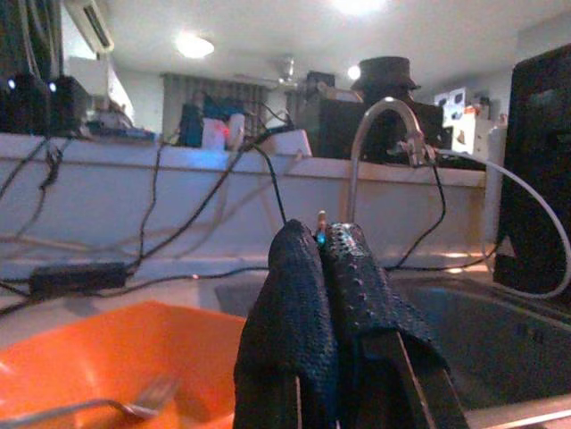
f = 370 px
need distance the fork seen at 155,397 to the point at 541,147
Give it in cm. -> About 69.3 centimeters apart.
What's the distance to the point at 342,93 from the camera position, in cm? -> The depth is 80.7 centimeters.
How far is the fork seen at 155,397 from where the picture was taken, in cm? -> 27.3 centimeters, roughly.
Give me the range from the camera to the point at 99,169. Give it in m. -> 0.568 meters from the camera.
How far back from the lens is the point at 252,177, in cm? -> The camera is 64.7 centimeters from the point at 252,177.
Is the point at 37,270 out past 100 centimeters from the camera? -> No.
